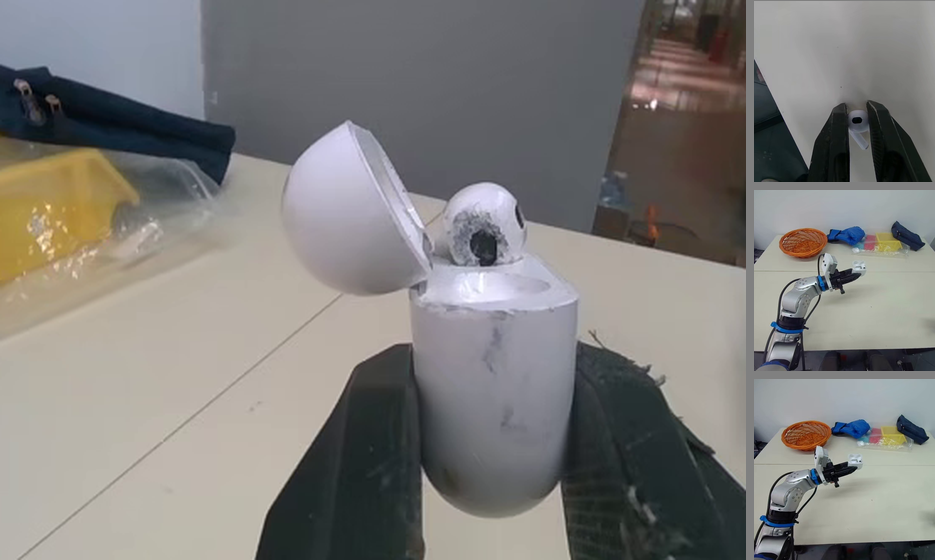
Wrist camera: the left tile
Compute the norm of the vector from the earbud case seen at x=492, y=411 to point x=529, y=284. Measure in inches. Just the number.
0.6
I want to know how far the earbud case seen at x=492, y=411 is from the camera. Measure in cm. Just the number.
7.4
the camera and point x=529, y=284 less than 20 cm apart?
yes
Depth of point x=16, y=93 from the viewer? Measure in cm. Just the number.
53.1
